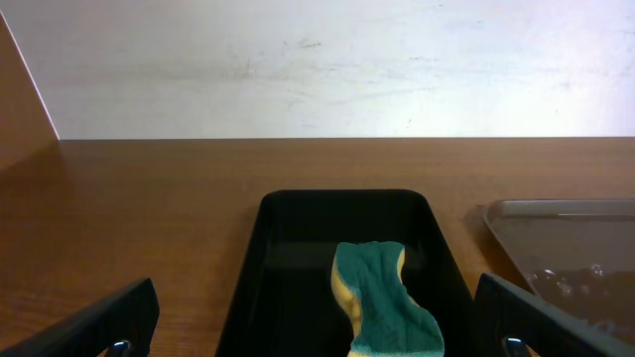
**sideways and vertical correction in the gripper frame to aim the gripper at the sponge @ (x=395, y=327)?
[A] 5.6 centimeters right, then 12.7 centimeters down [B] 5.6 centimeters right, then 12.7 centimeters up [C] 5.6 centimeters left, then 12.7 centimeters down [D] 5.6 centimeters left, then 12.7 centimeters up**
A

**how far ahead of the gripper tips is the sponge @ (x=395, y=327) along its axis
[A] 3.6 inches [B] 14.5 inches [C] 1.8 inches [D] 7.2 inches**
A

